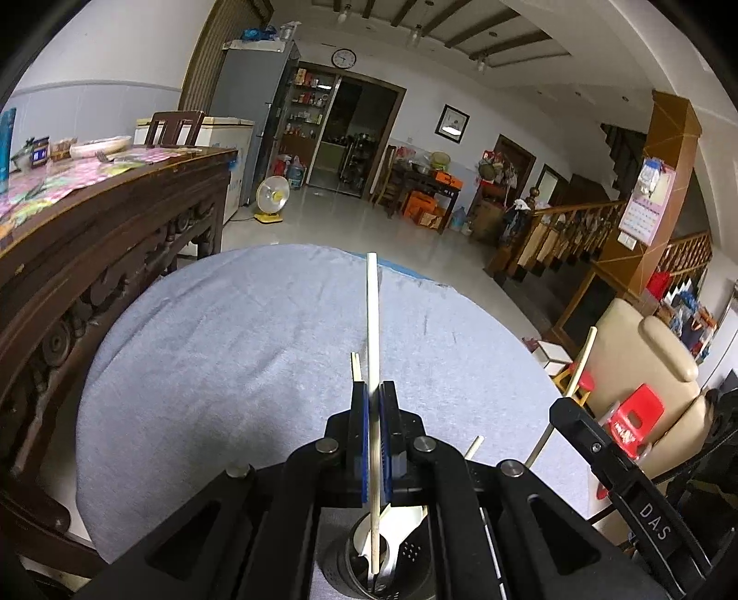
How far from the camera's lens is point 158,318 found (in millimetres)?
337

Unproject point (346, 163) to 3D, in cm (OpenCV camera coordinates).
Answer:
(-37.3, -271.5, 445.6)

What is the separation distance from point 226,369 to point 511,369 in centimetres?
55.6

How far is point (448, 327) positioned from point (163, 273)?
0.621 meters

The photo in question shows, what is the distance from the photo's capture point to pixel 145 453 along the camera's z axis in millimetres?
196

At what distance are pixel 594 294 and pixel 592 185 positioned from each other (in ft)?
10.324

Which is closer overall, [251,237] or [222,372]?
[222,372]

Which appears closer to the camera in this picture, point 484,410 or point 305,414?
point 305,414

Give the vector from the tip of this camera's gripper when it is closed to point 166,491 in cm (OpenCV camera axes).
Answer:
(-19.1, 13.1, 4.8)

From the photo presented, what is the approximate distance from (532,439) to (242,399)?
48.6cm

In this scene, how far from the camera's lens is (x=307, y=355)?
39.0 centimetres

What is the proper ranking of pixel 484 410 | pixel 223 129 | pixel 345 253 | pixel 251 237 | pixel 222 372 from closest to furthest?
1. pixel 222 372
2. pixel 484 410
3. pixel 345 253
4. pixel 223 129
5. pixel 251 237

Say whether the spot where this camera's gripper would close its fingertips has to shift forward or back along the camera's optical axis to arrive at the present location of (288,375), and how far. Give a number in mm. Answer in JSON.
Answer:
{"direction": "forward", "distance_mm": 222}

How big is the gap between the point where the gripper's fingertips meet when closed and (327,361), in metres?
0.272

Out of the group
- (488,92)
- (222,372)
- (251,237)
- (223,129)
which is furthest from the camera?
(488,92)

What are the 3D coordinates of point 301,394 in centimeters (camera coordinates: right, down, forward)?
(-8.2, 9.6, 33.6)

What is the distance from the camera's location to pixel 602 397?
138.4cm

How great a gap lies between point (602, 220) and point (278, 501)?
14.415ft

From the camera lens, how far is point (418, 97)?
3451mm

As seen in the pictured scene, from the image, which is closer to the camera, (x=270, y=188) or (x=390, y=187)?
(x=270, y=188)

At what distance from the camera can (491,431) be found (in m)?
0.409

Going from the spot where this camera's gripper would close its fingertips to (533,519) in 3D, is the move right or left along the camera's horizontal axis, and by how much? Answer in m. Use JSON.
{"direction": "right", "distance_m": 0.040}

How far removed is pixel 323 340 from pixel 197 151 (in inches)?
21.78

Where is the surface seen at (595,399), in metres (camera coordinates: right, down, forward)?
(1.597, 0.579, 1.440)

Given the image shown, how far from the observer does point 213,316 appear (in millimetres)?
386

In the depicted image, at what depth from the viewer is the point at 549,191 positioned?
4345mm

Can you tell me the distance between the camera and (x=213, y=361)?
324 mm
